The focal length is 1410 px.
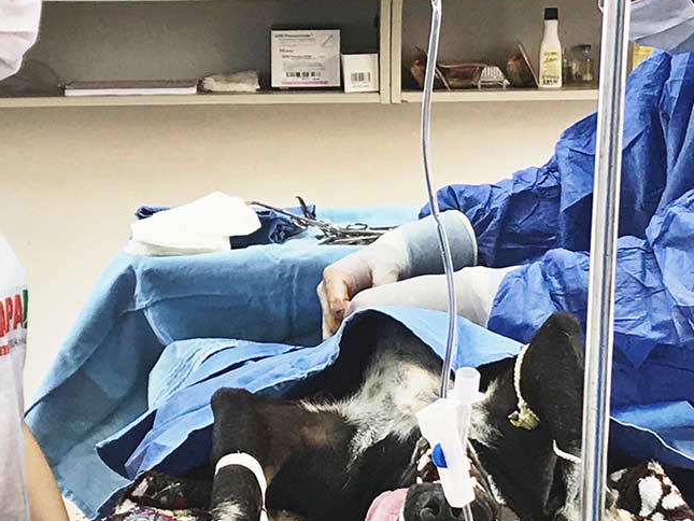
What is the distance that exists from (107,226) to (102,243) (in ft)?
0.12

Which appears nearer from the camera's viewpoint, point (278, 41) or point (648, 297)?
point (648, 297)

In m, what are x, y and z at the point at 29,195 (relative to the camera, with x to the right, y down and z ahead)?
(-0.60, -0.12, 2.64)

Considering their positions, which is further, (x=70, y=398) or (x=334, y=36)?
(x=334, y=36)

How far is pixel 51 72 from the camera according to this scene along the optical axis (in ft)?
8.40

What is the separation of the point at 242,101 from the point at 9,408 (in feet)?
4.51

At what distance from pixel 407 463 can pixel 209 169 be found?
1.64 meters

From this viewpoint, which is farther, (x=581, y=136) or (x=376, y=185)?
(x=376, y=185)

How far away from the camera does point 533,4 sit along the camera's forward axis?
262cm

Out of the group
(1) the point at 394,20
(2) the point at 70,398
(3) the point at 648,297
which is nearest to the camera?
(3) the point at 648,297

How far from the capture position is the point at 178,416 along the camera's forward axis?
121 centimetres

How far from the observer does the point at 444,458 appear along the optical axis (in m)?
0.80

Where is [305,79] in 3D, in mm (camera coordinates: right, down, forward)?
(-74, -321, 2484)

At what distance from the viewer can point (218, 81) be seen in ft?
8.26

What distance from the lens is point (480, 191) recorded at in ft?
5.69

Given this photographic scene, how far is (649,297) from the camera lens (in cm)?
111

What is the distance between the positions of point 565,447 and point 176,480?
0.32 metres

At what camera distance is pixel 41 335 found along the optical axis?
108 inches

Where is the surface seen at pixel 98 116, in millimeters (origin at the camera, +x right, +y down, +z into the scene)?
(-467, -270, 2618)

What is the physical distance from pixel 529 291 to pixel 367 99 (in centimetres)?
131

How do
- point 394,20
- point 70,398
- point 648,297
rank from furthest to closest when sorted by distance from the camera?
point 394,20, point 70,398, point 648,297

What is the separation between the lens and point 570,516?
1.04 meters

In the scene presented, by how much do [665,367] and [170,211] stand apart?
759mm
